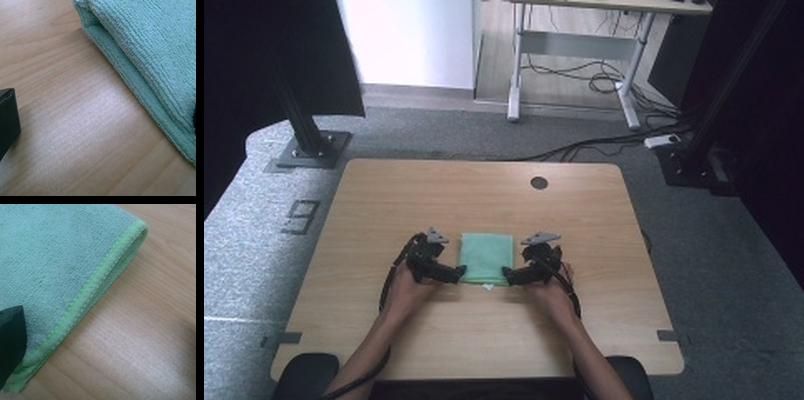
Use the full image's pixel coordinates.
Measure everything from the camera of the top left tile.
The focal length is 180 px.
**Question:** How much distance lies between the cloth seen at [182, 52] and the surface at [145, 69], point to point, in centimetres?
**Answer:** 2.2 cm

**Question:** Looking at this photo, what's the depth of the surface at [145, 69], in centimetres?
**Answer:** 8.8 cm

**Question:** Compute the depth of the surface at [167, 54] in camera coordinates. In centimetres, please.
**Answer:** 8.8 cm

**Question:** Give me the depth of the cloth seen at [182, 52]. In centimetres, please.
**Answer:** 9.1 cm

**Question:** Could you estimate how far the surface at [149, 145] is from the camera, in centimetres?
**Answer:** 9.5 cm

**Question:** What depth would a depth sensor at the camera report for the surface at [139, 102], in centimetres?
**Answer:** 10.2 cm

